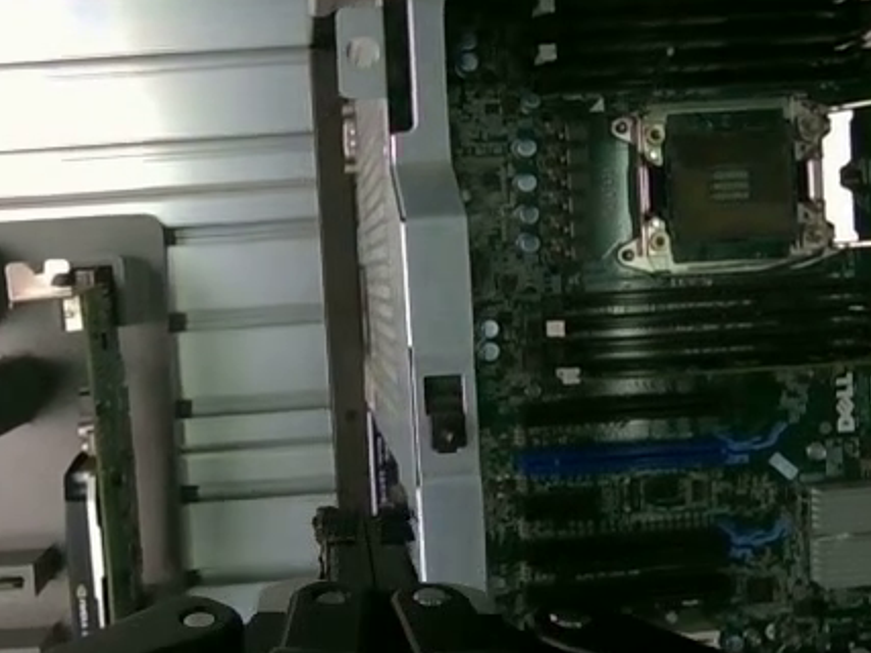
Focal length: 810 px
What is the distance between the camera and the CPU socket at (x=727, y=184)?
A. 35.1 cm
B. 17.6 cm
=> A.
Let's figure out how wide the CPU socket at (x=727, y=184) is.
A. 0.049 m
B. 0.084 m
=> B.
